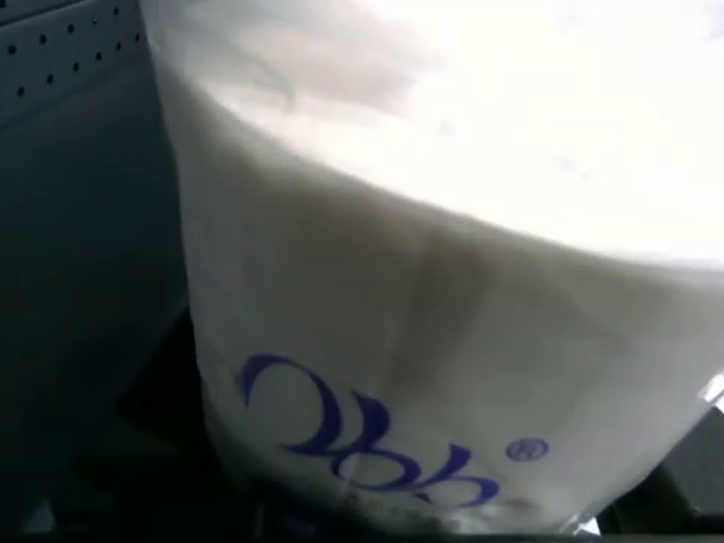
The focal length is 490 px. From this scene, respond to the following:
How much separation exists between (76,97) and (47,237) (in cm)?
13.1

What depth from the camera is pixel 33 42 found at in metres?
0.287

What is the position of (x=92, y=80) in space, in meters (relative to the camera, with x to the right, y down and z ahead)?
(-0.182, -0.129, 0.331)

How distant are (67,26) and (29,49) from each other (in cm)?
3.2

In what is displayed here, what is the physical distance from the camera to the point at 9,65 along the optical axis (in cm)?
27.4

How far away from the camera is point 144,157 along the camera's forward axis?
285 millimetres

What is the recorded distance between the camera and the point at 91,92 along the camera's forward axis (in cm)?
32.1

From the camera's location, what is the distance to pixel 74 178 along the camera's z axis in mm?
259

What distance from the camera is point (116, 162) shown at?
276 millimetres

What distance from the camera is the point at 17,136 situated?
0.272m

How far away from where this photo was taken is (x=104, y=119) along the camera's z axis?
0.992 feet

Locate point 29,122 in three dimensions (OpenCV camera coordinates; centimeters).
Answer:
(-19.4, -8.7, 28.4)

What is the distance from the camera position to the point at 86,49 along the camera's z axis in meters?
0.324

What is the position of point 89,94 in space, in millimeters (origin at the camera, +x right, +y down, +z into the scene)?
(-178, -116, 319)
